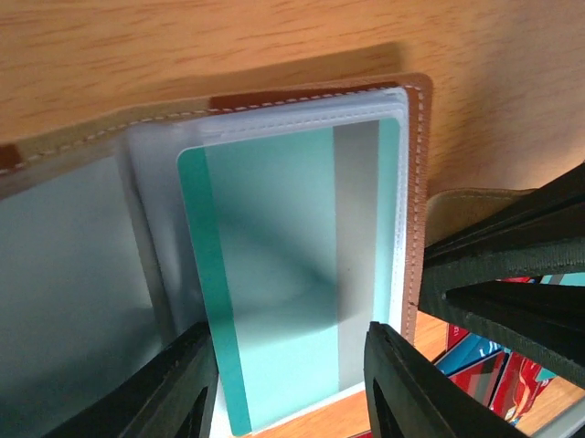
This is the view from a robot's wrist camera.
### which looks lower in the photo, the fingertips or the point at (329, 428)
In the photo, the point at (329, 428) appears lower than the fingertips.

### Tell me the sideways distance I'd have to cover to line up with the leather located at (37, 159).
I'd say 50 millimetres left.

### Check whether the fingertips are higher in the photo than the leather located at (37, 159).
No.

